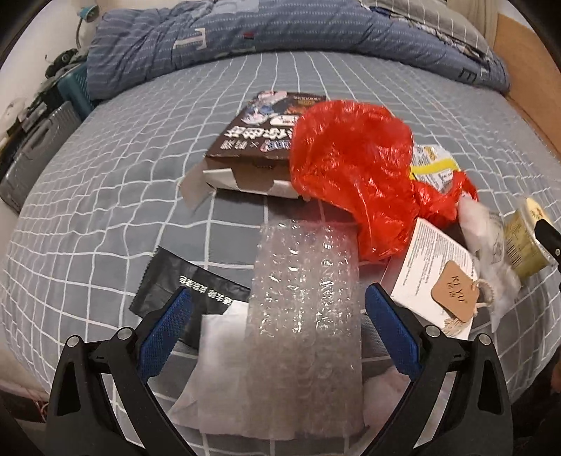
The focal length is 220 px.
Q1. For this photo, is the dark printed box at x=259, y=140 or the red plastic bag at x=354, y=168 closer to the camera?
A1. The red plastic bag

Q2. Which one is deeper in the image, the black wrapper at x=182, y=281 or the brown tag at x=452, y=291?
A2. The black wrapper

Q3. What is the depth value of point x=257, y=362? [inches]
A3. 4.7in

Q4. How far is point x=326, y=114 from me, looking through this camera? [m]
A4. 0.125m

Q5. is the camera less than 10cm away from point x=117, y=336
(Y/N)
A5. Y

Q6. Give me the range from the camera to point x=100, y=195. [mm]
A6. 224mm

